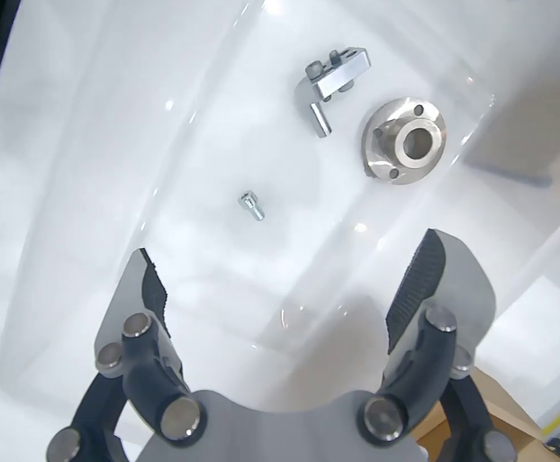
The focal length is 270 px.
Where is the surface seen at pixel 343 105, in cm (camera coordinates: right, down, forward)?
(4.2, -8.3, 17.2)

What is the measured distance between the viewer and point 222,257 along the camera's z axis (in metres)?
0.21

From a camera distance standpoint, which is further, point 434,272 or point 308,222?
point 308,222

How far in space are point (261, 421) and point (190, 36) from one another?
191 mm

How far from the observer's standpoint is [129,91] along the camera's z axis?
0.547 ft

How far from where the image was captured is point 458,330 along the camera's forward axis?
74 mm

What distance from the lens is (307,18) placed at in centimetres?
15.2

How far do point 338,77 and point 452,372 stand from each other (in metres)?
0.15

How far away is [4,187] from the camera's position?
0.613 ft

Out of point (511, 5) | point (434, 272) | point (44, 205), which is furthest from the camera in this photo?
point (44, 205)

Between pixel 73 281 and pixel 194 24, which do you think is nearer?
pixel 194 24

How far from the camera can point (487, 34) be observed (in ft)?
0.49

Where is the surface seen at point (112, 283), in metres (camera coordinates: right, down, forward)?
(-0.131, 0.041, 0.222)

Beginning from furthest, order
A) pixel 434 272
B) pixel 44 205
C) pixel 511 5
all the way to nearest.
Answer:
pixel 44 205 → pixel 511 5 → pixel 434 272

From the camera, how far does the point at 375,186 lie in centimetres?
19.5

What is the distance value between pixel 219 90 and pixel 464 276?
0.546 ft

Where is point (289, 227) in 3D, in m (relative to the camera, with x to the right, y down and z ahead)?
(0.008, -0.003, 0.207)

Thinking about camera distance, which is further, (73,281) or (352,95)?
(73,281)

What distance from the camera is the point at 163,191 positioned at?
7.62 inches

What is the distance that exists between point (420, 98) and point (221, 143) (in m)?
0.14

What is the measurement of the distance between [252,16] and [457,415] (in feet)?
0.68

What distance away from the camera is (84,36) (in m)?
0.15

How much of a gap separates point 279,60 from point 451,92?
119 millimetres
